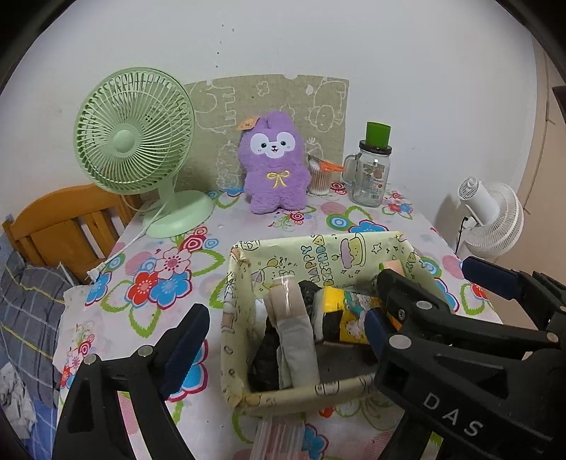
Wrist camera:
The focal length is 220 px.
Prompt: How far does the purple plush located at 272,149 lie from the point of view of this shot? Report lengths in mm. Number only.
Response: 396

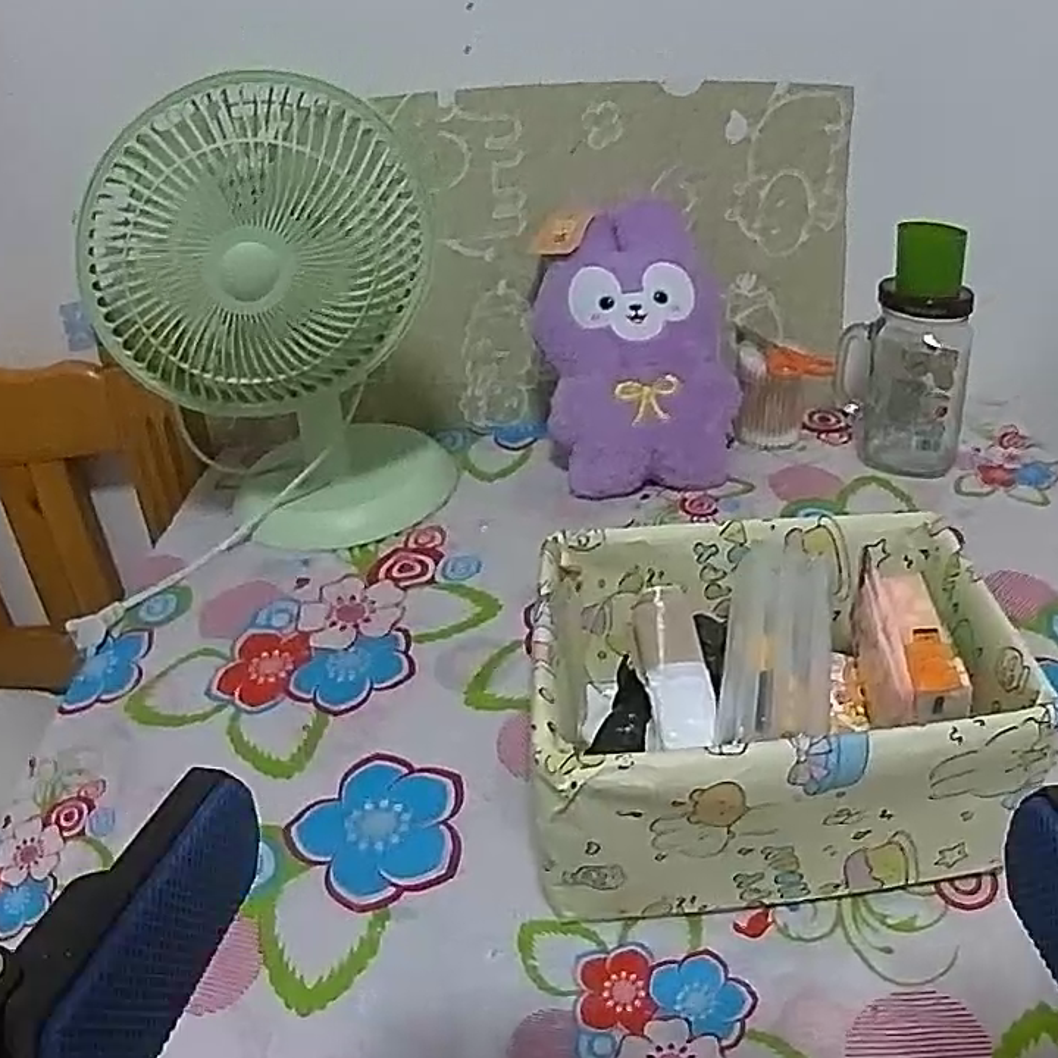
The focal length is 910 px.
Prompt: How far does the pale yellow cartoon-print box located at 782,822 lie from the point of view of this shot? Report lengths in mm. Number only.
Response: 307

